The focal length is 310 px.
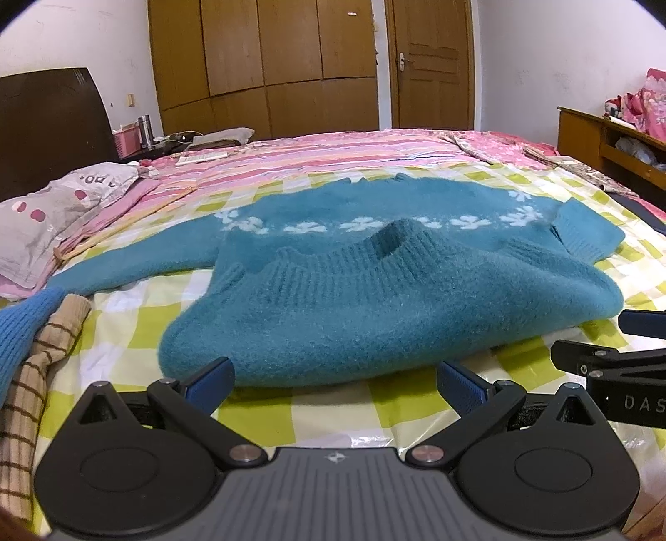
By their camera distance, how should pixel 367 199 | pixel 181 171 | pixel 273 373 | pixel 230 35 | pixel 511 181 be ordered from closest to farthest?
1. pixel 273 373
2. pixel 367 199
3. pixel 511 181
4. pixel 181 171
5. pixel 230 35

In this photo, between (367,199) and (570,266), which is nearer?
(570,266)

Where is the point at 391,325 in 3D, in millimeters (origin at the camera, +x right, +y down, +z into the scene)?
(38, 25, 204)

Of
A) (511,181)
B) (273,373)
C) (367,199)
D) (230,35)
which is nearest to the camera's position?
(273,373)

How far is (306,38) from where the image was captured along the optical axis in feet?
5.541

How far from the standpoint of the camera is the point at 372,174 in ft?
1.988

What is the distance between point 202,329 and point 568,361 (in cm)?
25.0

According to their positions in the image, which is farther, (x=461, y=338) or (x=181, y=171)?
(x=181, y=171)

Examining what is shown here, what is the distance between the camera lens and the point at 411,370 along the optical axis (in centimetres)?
21.8

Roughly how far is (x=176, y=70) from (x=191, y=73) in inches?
5.02

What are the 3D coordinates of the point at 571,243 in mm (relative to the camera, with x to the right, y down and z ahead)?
(314, -60, 322)

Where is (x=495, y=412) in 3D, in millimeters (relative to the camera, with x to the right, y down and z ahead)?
(44, 35, 73)

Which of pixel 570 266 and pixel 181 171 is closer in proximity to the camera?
pixel 570 266

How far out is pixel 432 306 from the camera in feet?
0.674

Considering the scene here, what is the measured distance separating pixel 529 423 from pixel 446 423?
107 millimetres

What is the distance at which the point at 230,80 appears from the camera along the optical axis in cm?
179.2

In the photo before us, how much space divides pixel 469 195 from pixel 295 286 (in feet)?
1.120

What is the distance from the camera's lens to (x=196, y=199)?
2.064 ft

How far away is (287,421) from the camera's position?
0.626 ft

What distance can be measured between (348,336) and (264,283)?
97mm

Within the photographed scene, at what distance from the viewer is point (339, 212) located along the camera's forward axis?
1.382 feet

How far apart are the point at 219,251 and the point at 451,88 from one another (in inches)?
124.73

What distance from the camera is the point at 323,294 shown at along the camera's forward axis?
0.851 feet
